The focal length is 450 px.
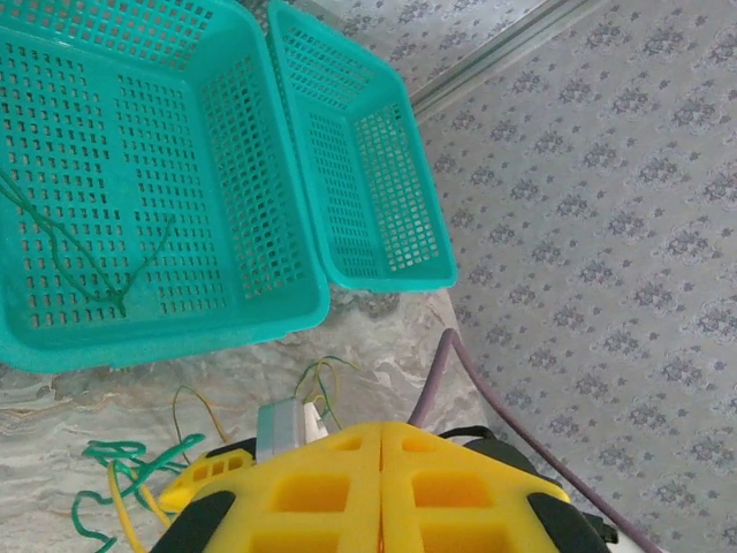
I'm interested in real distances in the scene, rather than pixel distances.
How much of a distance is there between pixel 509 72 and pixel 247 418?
71.5 centimetres

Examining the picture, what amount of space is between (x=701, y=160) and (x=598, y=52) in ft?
0.76

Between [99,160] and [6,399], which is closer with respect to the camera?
[6,399]

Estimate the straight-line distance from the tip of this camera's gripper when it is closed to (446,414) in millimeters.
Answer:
634

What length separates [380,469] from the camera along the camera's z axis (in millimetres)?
70

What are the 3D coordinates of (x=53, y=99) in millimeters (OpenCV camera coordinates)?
(-288, -160, 402)

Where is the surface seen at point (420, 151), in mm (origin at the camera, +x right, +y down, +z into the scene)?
(70, -187, 674)

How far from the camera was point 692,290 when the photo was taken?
642mm

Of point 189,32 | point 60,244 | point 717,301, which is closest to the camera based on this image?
point 60,244

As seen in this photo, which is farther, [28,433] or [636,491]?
[636,491]

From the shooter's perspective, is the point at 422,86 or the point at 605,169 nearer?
the point at 605,169

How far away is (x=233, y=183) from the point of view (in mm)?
487

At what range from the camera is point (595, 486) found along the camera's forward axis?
0.73 metres

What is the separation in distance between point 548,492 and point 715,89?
2.512 feet

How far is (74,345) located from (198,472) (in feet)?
0.37

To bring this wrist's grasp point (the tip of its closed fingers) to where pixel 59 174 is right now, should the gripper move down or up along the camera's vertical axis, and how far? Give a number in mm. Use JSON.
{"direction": "up", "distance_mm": 123}

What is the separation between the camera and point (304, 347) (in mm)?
531

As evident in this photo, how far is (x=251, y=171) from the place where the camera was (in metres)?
0.48

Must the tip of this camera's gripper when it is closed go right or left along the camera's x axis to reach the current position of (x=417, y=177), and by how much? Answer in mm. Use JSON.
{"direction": "right", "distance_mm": 63}

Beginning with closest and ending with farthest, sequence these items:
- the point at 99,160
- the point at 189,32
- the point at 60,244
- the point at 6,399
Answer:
the point at 6,399
the point at 60,244
the point at 99,160
the point at 189,32

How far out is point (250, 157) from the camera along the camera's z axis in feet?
1.56

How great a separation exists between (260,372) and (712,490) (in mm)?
654

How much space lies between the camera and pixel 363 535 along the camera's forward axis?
0.06m

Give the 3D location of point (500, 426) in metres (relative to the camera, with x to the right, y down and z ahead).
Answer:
(0.233, 0.276, 0.830)

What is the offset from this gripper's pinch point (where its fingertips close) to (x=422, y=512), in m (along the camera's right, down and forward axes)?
(0.005, -0.004, -0.033)

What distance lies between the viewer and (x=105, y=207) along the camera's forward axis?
1.330 ft

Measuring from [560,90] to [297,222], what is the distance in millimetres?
552
